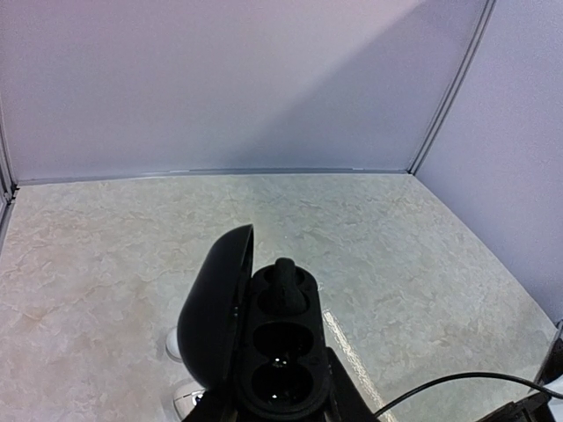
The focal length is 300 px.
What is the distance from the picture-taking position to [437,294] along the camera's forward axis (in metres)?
0.520

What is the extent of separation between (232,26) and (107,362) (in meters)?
0.556

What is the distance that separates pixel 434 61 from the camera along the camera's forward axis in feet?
2.391

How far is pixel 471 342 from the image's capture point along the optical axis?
0.438 metres

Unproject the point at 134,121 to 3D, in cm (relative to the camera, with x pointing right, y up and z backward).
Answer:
(-27.5, 16.2, -50.8)

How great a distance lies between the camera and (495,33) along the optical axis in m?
0.659

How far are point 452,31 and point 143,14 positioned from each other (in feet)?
2.669

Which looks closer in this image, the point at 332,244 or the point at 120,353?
the point at 120,353

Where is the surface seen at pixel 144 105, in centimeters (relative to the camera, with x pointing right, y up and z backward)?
(-25.0, 18.8, -49.8)

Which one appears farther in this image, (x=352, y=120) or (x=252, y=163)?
(x=352, y=120)

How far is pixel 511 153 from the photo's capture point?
692 millimetres

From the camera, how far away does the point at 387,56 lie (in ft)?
2.151

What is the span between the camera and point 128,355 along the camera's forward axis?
11.51 inches

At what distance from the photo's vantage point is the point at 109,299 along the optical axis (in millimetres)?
340

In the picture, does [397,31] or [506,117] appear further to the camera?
[506,117]

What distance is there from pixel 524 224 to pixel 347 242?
58.5 centimetres

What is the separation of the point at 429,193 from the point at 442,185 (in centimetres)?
8.8

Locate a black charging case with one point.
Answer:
(280, 352)
